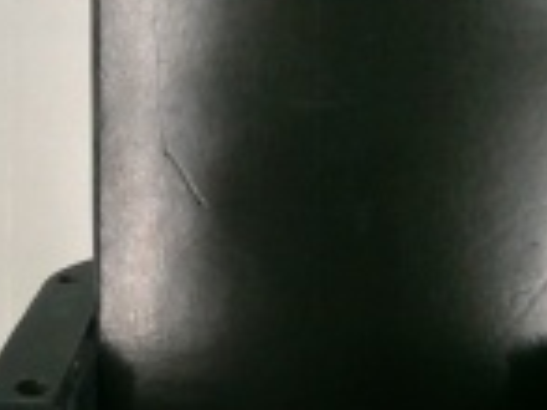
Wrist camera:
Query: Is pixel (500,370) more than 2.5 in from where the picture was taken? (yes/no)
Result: Yes
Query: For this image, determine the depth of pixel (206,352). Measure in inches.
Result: 3.2 in
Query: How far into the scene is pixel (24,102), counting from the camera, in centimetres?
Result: 17.2 cm
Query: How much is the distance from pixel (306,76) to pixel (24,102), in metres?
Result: 0.107 m
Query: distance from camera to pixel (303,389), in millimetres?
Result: 82 mm
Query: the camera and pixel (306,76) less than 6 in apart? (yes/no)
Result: Yes
